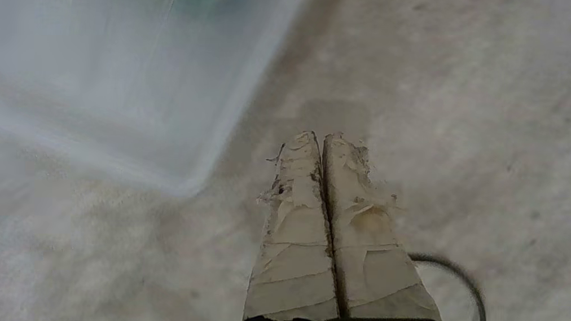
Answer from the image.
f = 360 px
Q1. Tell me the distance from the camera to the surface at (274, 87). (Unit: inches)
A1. 9.2 in.

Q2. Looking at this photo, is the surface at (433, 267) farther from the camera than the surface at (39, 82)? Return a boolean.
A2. True

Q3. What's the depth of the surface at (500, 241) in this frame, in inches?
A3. It's roughly 12.6 in from the lens.

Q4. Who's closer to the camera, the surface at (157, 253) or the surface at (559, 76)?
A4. The surface at (559, 76).

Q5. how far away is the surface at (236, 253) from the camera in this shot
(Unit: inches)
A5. Estimated at 11.8 in.

